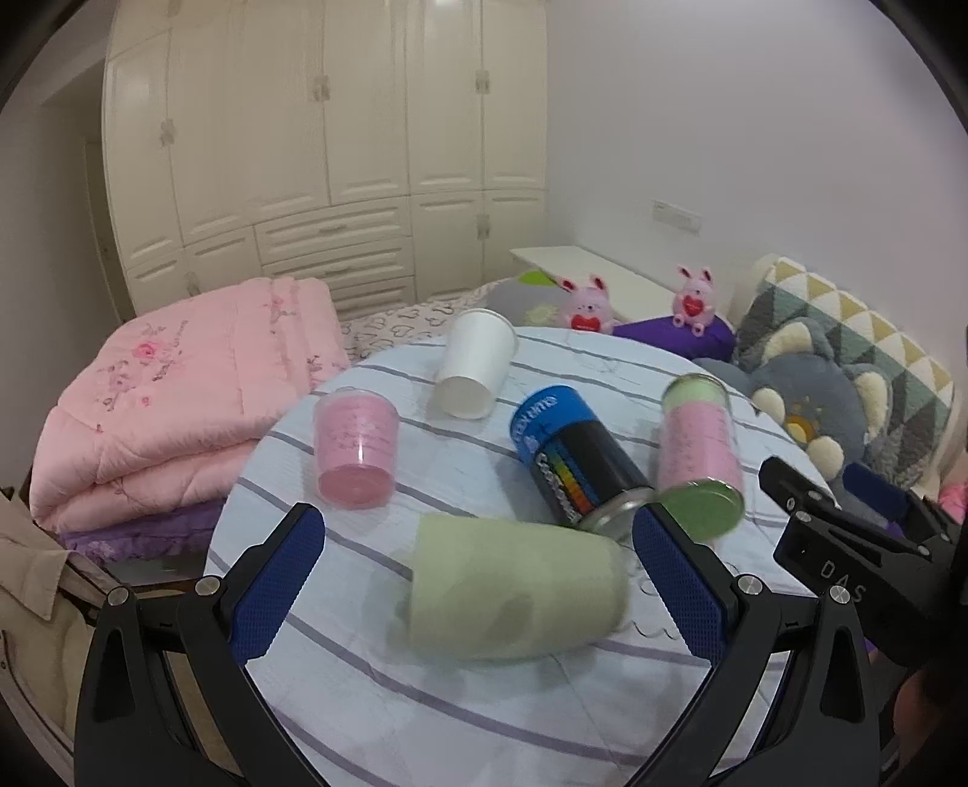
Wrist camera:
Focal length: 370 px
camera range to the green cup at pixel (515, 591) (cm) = 14.6
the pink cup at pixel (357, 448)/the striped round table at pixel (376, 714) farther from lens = pink cup
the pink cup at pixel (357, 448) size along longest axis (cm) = 8.7
